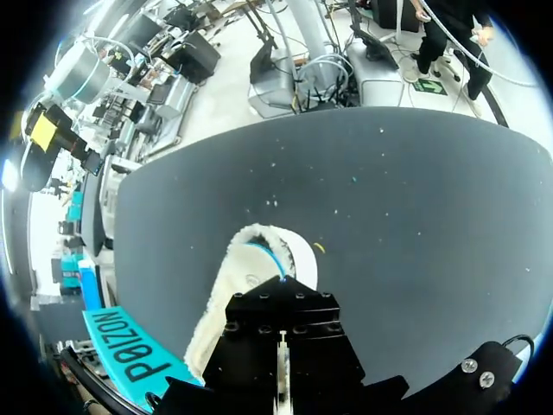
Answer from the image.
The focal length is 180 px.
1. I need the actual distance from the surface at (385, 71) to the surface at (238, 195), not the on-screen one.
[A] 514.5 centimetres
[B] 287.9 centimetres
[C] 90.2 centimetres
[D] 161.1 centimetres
[C] 90.2 centimetres
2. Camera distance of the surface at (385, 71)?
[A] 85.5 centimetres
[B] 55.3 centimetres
[B] 55.3 centimetres
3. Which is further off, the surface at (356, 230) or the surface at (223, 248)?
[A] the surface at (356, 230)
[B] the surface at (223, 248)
[B] the surface at (223, 248)
